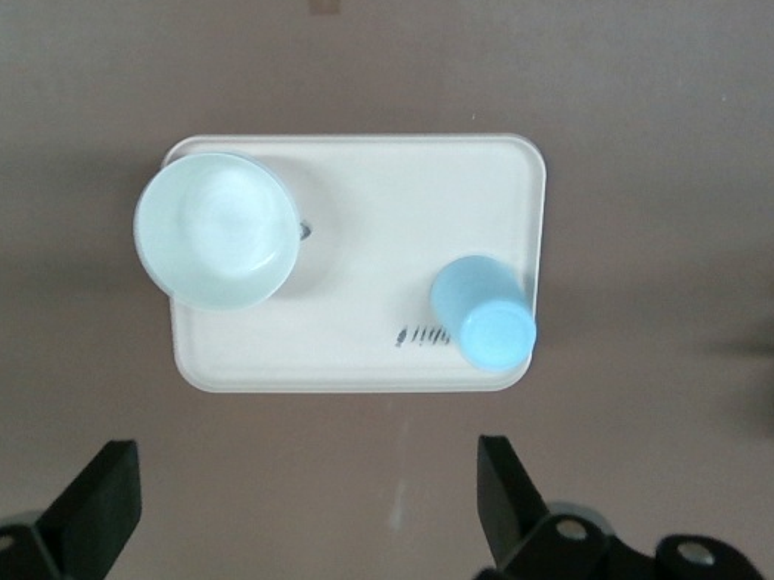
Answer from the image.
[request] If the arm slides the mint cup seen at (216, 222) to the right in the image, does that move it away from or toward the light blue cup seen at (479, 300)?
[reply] toward
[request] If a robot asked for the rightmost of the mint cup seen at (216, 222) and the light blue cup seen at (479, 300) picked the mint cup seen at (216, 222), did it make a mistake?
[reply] yes
